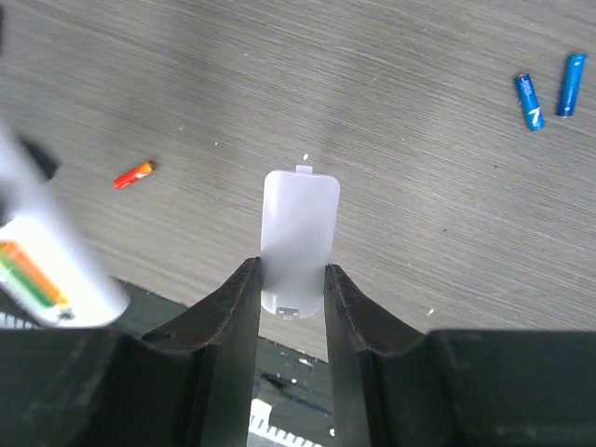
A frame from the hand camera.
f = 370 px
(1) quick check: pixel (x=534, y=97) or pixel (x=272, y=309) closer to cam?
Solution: Pixel (x=272, y=309).
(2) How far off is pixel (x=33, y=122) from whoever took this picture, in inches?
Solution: Roughly 13.4 in.
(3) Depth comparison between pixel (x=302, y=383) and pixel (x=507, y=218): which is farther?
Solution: Pixel (x=302, y=383).
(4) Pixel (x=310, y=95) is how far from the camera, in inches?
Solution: Roughly 11.7 in.
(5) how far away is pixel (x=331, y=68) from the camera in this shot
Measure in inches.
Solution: Roughly 11.4 in.
